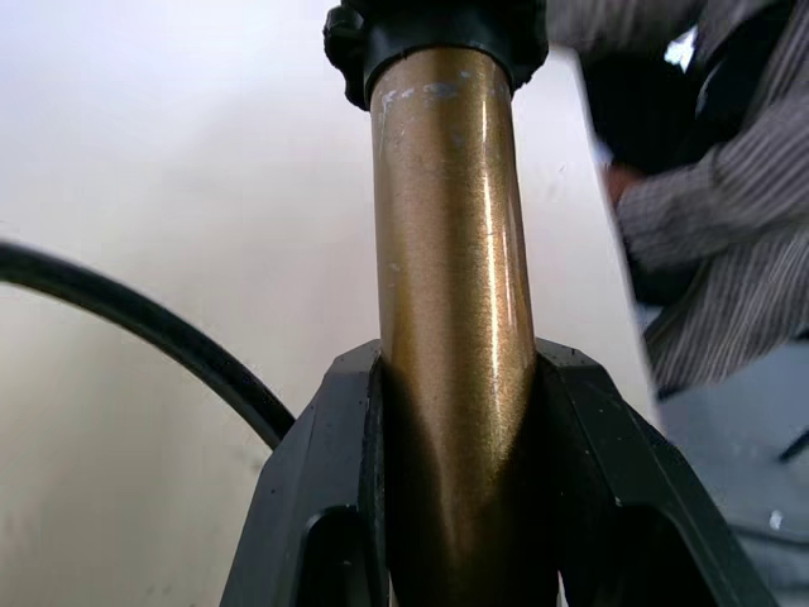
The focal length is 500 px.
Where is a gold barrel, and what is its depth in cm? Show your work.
Pixel: (459, 350)
Opposite edges: (382, 330), (531, 325)
Size in pixels = √((531 - 382)² + (330 - 325)²) = 149 px
Physical size ≈ 2.4 cm
Depth = focal length × physical size / size in pixels = 500 × 2.4 / 149 = 8.1 cm
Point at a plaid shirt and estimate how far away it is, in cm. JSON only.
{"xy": [731, 211], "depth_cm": 53.2}
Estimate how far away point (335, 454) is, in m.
0.062
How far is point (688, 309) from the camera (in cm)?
67.5
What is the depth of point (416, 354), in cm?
7.6
